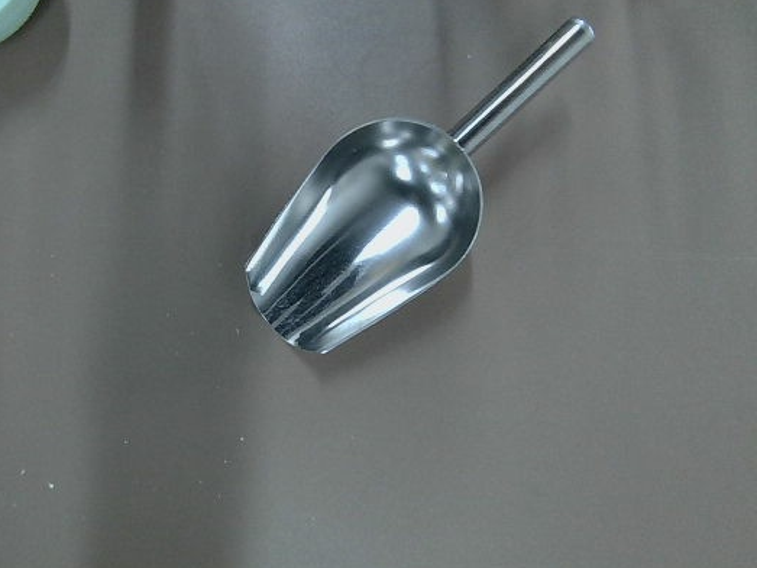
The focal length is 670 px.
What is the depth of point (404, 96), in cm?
41.8
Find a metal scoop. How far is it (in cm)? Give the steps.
Position in the image: (382, 219)
Edge pixels: (273, 327), (580, 20)
Size in the image = √((580 - 273)² + (327 - 20)²) = 434 px
Physical size ≈ 23.8 cm
Depth = focal length · physical size / size in the image = 670 · 23.8 / 434 = 36.7 cm
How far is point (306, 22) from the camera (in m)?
0.43
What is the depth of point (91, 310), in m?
0.41
